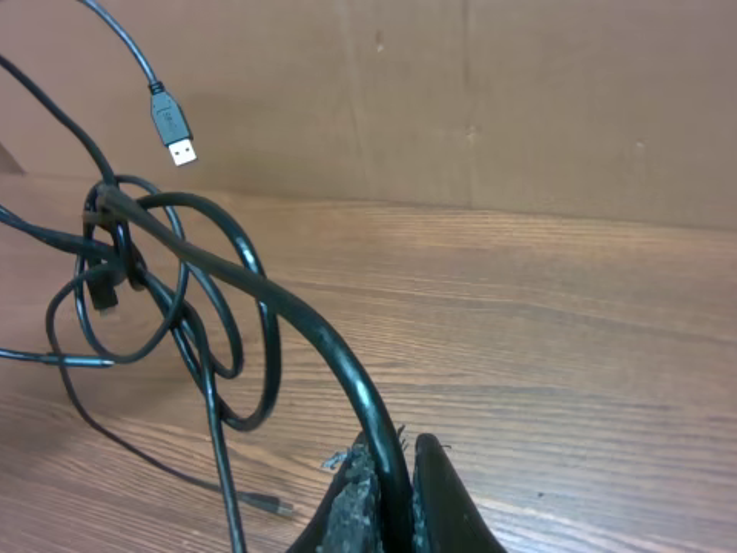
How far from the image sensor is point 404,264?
2.058ft

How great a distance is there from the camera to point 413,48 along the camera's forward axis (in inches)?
21.36

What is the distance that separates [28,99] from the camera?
80.4 cm

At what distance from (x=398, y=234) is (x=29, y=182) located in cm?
70.3

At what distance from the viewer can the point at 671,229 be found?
584 millimetres

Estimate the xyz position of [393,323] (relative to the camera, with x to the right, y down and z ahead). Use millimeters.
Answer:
(30, 53, 568)

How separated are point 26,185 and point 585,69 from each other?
933 millimetres

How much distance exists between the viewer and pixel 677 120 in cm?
49.9

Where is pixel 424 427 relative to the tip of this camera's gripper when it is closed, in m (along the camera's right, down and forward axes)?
(0.047, 0.111, 0.383)

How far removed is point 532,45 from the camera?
0.498 metres

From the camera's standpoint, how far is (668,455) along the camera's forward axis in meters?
0.414

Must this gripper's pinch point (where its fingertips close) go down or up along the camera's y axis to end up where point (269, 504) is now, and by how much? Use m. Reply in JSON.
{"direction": "down", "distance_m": 0.172}

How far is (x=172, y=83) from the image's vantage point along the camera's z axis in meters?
0.689

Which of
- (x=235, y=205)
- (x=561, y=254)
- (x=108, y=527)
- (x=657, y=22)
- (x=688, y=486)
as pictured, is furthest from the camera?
(x=235, y=205)

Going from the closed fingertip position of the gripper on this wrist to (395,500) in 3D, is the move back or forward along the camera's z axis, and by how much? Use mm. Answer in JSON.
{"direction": "back", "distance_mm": 28}

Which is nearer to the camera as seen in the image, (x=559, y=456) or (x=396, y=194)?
(x=559, y=456)

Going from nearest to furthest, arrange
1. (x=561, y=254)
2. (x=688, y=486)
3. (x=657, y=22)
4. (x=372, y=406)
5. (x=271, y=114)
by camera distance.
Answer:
(x=372, y=406) < (x=688, y=486) < (x=657, y=22) < (x=561, y=254) < (x=271, y=114)

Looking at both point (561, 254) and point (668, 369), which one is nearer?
point (668, 369)

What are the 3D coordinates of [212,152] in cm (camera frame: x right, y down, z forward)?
(-22.9, -18.4, 75.9)

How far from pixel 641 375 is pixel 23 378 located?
68.8 centimetres

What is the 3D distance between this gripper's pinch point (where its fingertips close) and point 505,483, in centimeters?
38.2

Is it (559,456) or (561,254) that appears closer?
(559,456)

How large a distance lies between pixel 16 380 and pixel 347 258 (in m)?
0.414

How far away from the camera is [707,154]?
514 mm

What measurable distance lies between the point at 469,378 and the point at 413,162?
0.300 m

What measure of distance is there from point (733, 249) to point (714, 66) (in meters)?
0.217

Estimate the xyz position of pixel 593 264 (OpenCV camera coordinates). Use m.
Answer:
(0.268, -0.014, 0.570)
